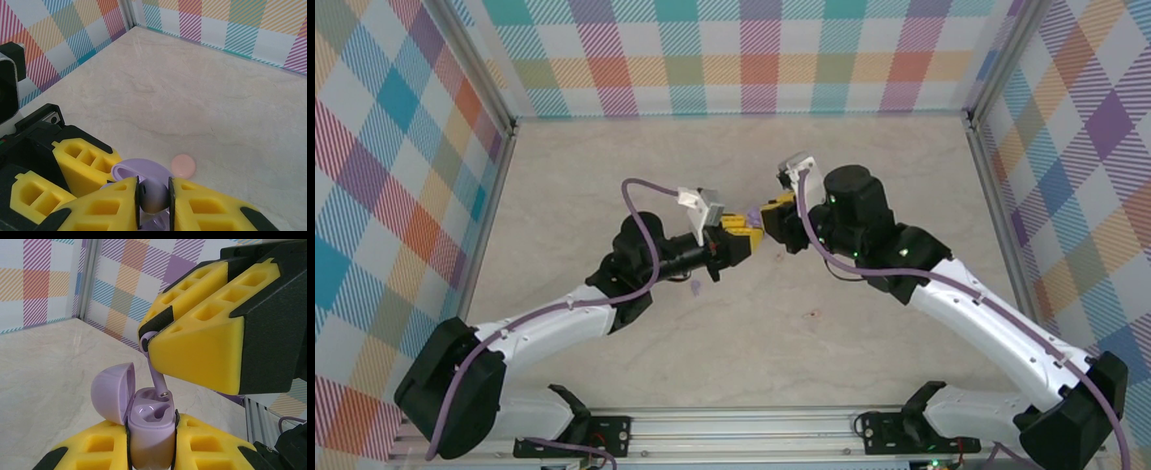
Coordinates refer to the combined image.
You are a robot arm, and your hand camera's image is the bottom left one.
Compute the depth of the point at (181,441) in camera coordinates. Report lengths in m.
0.063 m.

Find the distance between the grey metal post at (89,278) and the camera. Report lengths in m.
0.736 m.

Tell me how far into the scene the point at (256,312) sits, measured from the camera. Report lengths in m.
0.060 m.

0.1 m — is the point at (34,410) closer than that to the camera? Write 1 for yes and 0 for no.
0

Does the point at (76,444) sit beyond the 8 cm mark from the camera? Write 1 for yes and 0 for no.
0

